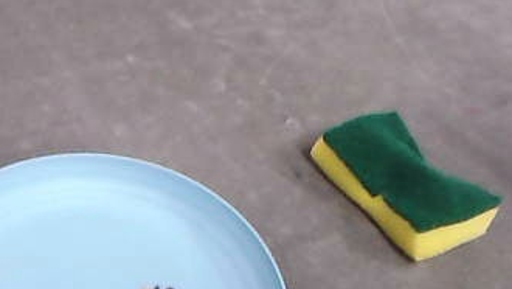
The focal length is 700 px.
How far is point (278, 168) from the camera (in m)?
0.494
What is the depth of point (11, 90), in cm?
50.9
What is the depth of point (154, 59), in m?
0.565
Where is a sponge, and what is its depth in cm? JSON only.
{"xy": [432, 212], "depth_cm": 44.2}
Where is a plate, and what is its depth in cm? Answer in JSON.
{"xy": [20, 269], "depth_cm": 39.1}
